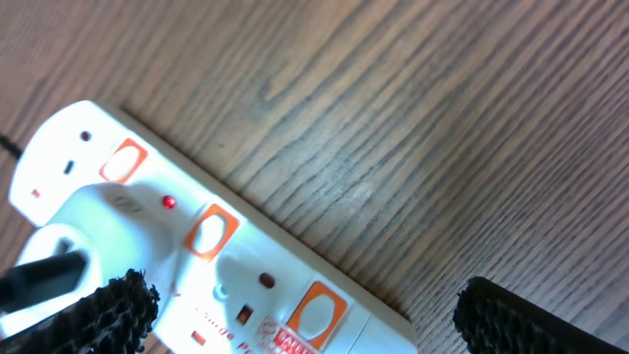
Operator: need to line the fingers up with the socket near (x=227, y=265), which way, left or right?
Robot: Left
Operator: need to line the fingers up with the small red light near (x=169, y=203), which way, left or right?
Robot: Left
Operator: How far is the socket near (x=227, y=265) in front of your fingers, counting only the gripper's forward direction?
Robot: 3.0 centimetres
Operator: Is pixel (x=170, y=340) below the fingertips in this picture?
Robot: Yes
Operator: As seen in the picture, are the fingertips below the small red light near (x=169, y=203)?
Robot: Yes
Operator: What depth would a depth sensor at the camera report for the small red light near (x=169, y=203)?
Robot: 13.6 centimetres
